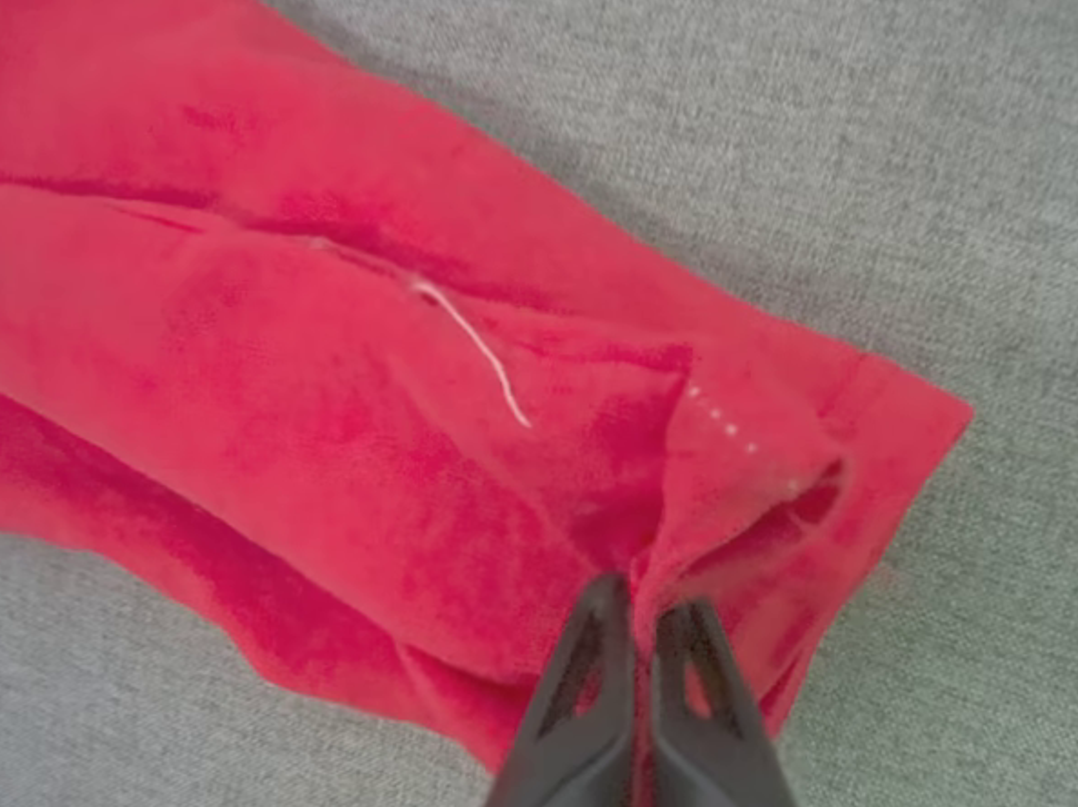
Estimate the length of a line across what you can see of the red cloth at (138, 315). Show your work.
Physical span ≈ 10.3 cm
Endpoints: (54, 542), (256, 0)
Apparent span = √((256 - 54)² + (542 - 0)²) = 578 px
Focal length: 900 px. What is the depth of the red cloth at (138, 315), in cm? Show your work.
Depth = focal length · physical span / apparent span = 900 · 10.3 / 578 = 16.0 cm
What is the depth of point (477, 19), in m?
0.156
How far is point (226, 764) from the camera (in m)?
0.173
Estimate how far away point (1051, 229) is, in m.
0.143
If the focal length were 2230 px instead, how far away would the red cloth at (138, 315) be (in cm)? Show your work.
Depth = focal length · physical span / apparent span = 2230 · 10.3 / 578 = 39.7 cm
